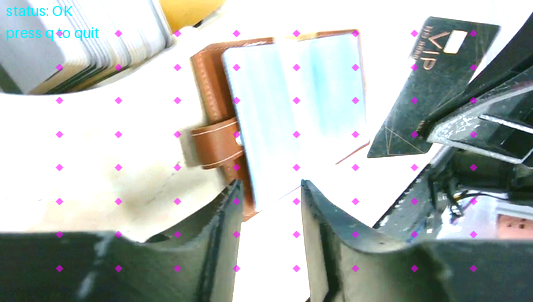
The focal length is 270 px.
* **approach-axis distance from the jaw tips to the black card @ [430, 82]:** 5.1 cm
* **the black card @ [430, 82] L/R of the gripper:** right
